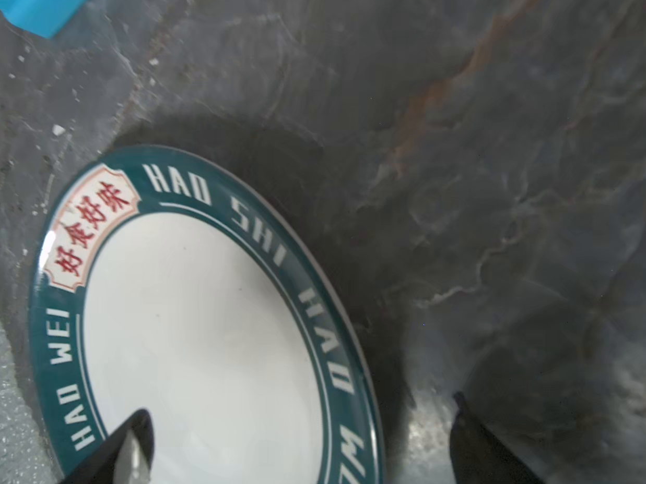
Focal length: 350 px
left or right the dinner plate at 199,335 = left
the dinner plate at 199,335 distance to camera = 5.6 inches
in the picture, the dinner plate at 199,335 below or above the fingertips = above
